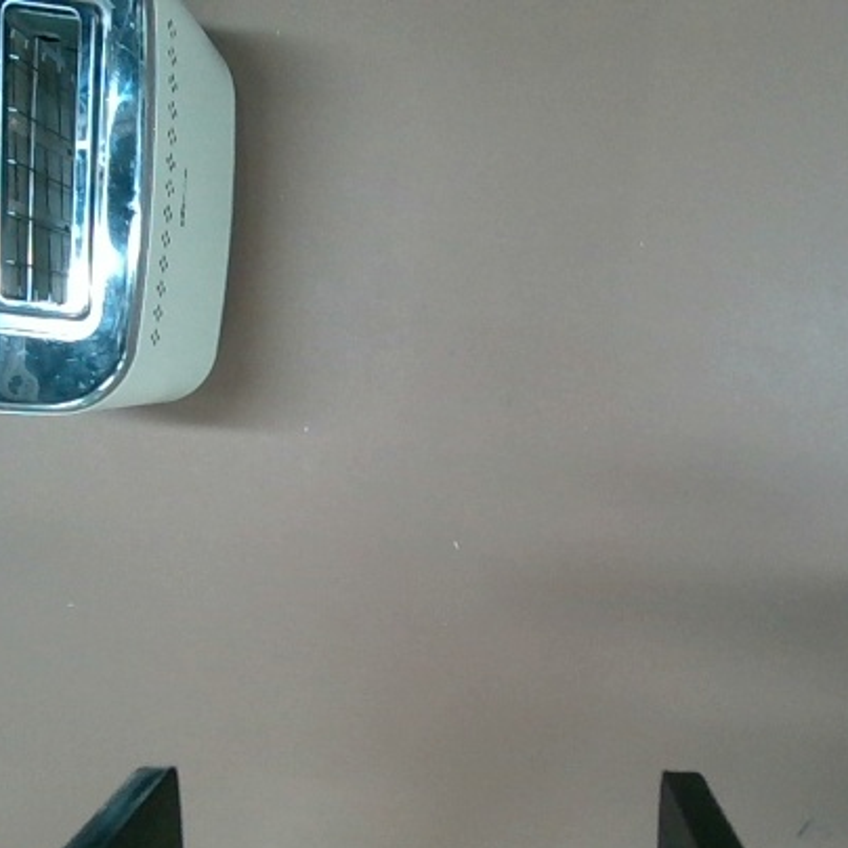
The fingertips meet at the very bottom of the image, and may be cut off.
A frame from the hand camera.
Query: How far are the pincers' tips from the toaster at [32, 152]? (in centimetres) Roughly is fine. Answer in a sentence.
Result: It measures 43 centimetres.
